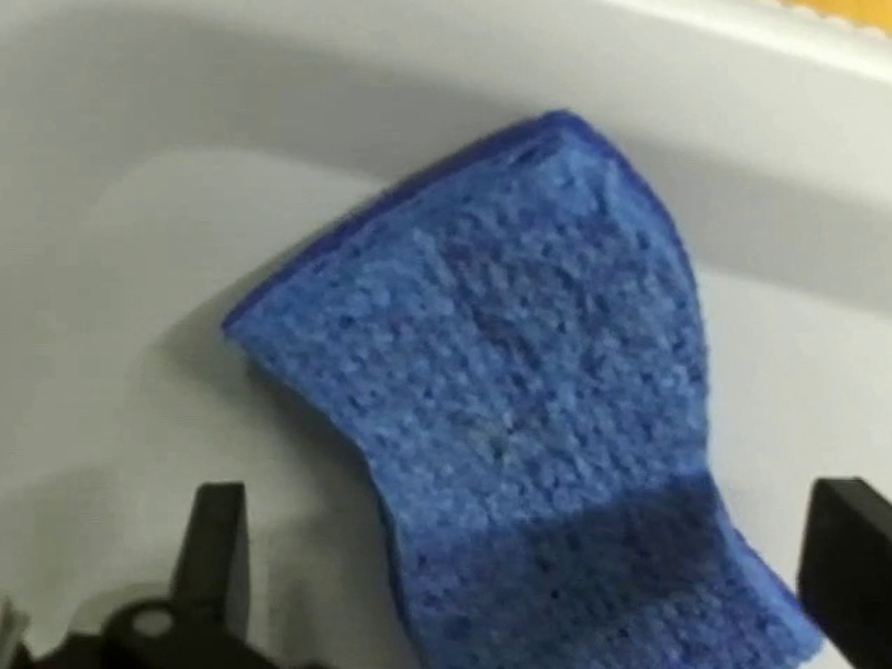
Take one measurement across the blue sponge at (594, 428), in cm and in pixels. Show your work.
Actual size ≈ 6.2 cm
Edge pixels: (388, 552), (706, 362)
Apparent size = √((706 − 388)² + (552 − 362)²) = 370 px
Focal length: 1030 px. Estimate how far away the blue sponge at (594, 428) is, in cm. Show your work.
Distance = focal length × actual size / apparent size = 1030 × 6.2 / 370 = 17.3 cm
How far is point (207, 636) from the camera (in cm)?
11.4
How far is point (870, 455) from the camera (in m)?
0.190
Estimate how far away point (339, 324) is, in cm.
16.4
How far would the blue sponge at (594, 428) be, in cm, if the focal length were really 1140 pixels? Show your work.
Distance = focal length × actual size / apparent size = 1140 × 6.2 / 370 = 19.1 cm
